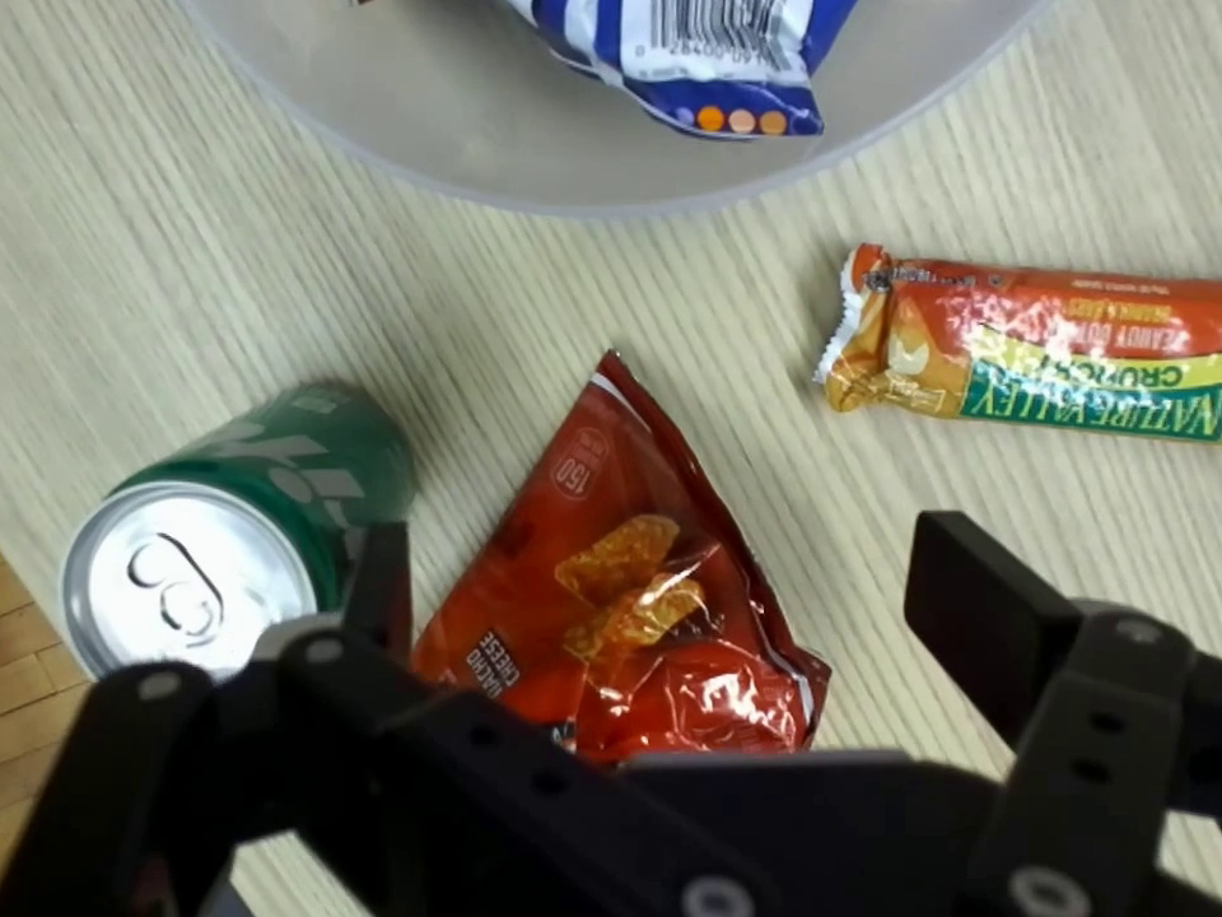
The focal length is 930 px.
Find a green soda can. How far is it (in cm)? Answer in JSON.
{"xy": [298, 470], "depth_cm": 20.3}
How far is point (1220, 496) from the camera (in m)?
0.27
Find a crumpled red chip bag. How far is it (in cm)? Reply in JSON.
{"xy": [618, 599], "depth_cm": 22.4}
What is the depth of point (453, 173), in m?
0.18
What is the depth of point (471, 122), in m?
0.21
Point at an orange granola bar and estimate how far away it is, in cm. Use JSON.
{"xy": [1062, 358], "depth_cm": 23.6}
